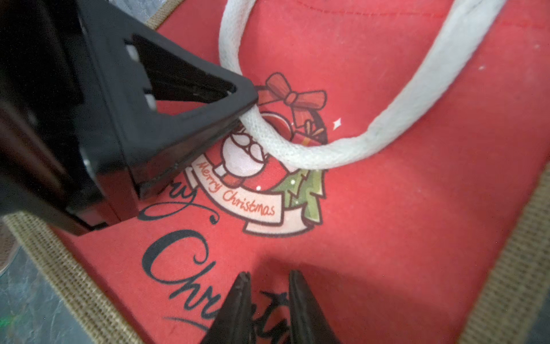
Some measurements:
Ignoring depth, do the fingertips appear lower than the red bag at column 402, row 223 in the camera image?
Yes.
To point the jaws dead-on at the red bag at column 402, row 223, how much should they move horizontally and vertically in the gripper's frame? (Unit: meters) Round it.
0.06m to the right and 0.03m up.
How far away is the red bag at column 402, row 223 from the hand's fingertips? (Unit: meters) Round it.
0.07m.
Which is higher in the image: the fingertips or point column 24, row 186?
Point column 24, row 186.
